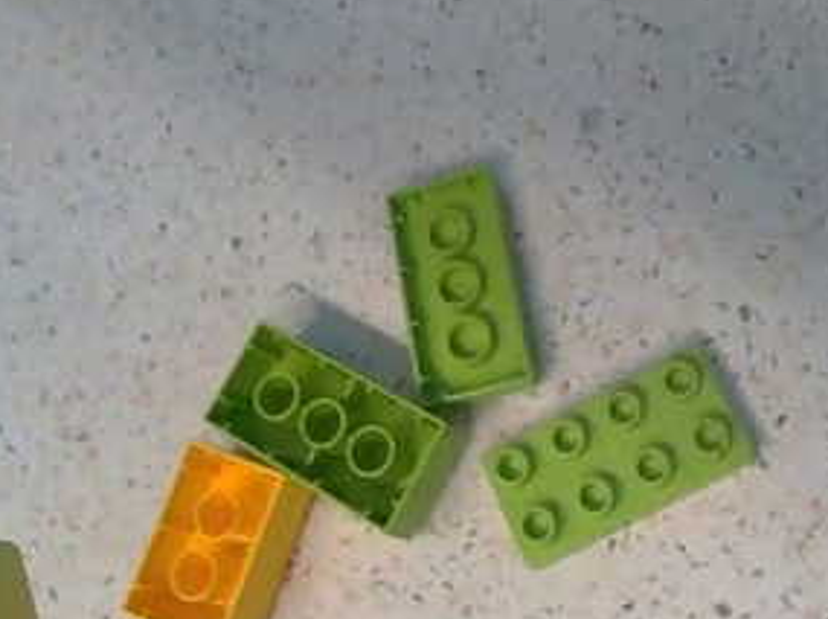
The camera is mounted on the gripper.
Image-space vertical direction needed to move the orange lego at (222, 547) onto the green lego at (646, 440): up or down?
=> up
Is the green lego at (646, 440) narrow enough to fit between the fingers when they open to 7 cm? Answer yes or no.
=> Yes.
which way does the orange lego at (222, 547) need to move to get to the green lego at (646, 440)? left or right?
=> right
